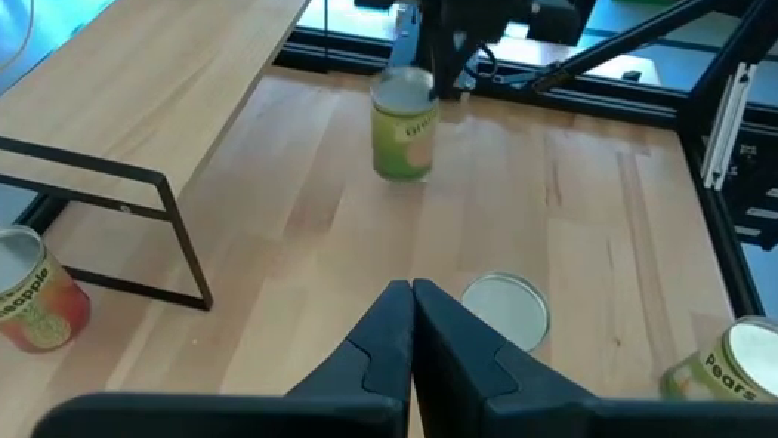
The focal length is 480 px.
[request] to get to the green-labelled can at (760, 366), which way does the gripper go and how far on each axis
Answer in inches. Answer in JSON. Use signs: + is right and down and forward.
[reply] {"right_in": 10.9, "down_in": 6.4, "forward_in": 7.4}
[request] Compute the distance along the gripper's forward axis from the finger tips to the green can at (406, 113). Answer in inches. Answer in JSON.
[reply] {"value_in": 15.0}
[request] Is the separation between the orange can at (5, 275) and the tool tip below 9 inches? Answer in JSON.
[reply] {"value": false}
